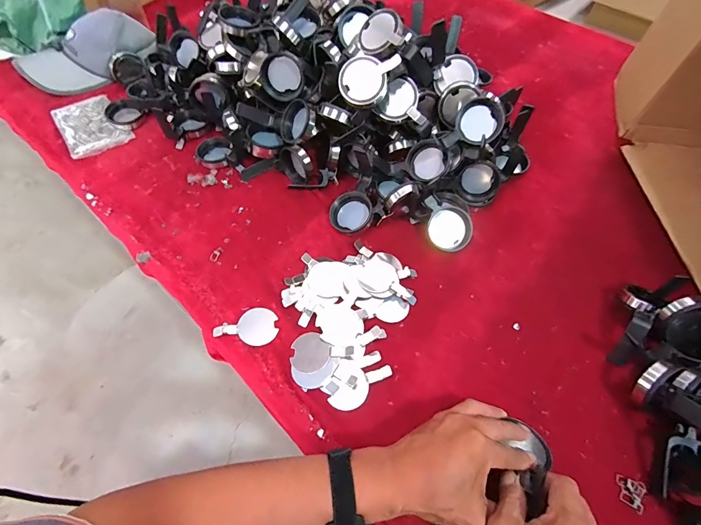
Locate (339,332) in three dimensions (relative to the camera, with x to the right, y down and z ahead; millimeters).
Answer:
(-14, 92, 477)

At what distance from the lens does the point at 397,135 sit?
61.3 cm

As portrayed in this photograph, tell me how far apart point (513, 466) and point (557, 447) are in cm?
10.5

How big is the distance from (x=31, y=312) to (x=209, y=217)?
985mm

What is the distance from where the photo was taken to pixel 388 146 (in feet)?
2.014

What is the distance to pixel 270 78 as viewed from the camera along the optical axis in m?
0.578

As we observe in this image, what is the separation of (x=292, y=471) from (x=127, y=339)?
1033 mm

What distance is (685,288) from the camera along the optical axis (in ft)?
1.683

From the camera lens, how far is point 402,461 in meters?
0.343

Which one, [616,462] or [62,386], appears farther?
[62,386]

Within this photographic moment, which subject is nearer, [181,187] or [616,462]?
[616,462]

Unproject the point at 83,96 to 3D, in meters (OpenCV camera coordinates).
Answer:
(-0.525, -0.327, 0.710)

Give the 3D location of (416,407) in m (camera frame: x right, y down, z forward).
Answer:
(0.081, 0.177, 0.440)

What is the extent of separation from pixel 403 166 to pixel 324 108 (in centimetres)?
15.5

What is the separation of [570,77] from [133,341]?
1387 mm

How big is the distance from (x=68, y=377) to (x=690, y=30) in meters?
1.629

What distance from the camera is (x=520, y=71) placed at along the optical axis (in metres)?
0.827

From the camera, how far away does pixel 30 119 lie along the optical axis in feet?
2.248

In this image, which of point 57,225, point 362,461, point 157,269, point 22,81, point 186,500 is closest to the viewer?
point 186,500

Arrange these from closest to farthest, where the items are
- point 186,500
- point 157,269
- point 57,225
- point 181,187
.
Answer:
1. point 186,500
2. point 157,269
3. point 181,187
4. point 57,225

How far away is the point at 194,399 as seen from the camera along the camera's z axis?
1069 mm

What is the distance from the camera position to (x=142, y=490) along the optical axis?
0.993ft

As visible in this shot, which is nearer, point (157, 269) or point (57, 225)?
point (157, 269)
